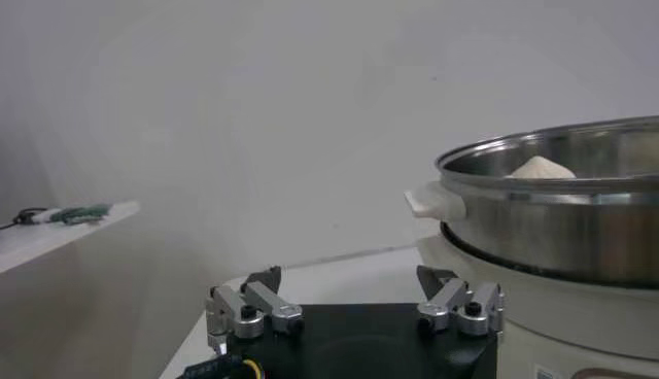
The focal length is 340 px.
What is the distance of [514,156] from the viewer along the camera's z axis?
44.0cm

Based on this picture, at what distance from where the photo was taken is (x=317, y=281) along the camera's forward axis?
2.067ft

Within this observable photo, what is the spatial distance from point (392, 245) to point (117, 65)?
642mm

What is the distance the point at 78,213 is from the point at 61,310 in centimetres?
40.8

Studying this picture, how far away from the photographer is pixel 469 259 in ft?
0.99

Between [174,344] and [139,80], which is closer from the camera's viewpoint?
[139,80]

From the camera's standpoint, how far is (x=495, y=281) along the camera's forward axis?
284mm

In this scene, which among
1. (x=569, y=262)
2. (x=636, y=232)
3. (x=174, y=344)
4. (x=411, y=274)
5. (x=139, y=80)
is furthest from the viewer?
(x=174, y=344)

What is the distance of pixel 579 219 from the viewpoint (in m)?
0.22

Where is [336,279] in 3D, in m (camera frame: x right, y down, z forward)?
(0.006, 0.161, 0.627)

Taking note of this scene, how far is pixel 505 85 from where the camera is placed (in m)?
0.64

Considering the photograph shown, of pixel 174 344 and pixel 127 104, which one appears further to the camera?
pixel 174 344

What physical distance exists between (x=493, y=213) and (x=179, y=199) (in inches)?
24.01

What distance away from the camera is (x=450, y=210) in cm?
30.2

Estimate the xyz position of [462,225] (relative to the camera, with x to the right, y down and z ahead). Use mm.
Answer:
(120, 30, 311)

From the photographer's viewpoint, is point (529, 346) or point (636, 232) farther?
point (529, 346)

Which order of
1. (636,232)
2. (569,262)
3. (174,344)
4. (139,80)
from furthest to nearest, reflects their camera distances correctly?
(174,344)
(139,80)
(569,262)
(636,232)

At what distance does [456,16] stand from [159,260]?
763mm

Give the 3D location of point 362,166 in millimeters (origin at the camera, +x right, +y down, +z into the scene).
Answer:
(60, -52, 674)

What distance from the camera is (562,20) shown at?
0.61 meters

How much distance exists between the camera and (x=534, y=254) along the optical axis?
0.25 m

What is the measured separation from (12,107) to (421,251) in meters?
0.80

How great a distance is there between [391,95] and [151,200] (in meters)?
0.53
